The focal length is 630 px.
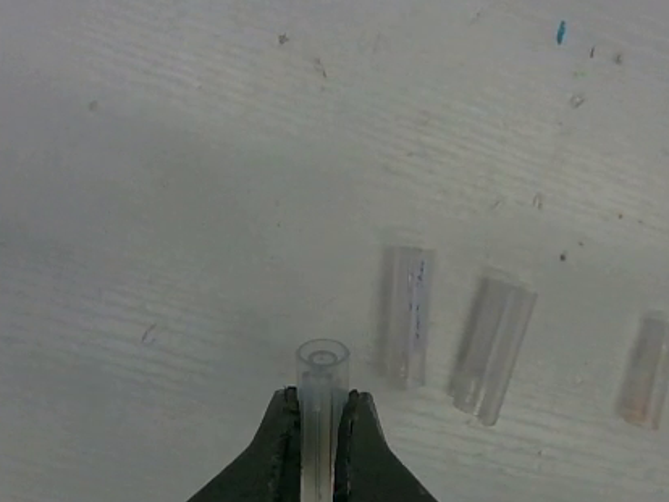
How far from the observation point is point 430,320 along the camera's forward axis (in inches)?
7.34

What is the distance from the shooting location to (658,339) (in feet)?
0.61

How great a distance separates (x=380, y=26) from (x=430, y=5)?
1.5cm

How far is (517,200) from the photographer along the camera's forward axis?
18.3 cm

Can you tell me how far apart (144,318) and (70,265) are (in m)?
0.03

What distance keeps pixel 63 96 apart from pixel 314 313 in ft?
0.30

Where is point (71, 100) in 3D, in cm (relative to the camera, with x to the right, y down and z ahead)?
(-7.2, -4.1, 18.1)

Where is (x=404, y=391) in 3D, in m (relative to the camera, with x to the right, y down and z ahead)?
(0.021, 0.043, 0.189)

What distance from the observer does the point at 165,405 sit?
189 millimetres

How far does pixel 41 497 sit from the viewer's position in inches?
7.56

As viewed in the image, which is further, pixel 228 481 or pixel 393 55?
pixel 393 55

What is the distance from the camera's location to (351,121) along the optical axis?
18.1 centimetres

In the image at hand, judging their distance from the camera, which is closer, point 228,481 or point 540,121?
point 228,481

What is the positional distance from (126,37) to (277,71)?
4.1 cm

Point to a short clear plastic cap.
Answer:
[319,370]

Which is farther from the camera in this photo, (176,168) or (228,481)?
(176,168)

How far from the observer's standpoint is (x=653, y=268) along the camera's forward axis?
7.27 inches

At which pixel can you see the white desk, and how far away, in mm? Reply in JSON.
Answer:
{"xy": [91, 104], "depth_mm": 181}

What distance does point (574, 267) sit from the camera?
0.606 ft
